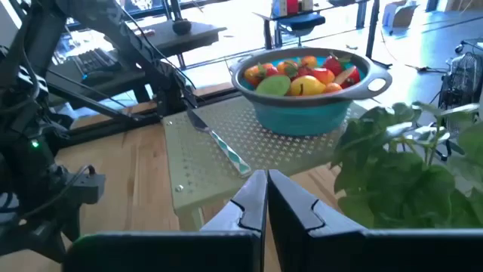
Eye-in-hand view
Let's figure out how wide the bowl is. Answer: 17.4 cm wide.
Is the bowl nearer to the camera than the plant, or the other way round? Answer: Going with the plant.
